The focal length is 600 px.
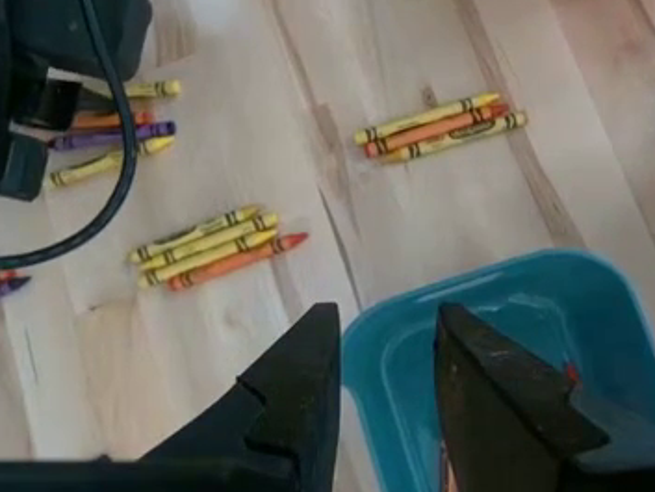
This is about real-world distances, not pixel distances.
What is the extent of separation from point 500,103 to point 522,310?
0.13m

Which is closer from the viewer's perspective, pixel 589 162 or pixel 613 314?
pixel 613 314

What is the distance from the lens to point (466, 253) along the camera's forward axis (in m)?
0.36

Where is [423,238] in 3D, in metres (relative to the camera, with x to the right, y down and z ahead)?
(0.059, -0.005, 0.364)

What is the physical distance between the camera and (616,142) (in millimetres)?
355

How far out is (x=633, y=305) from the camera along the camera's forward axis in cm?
26.7

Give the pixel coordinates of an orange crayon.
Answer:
(449, 487)

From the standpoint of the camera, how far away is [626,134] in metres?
0.35

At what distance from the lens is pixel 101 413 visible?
1.245 ft

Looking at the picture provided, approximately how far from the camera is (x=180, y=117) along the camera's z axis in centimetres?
39.6

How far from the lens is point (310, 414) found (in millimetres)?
67

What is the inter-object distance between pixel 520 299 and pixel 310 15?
0.22 metres

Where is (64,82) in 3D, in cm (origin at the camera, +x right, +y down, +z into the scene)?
(-14.4, -9.0, 33.0)

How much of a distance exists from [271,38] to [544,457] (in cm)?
37.1

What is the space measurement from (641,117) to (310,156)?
0.662 ft

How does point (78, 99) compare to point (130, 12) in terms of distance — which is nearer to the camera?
point (130, 12)

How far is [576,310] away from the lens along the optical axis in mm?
329

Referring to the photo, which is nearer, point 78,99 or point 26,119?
point 26,119
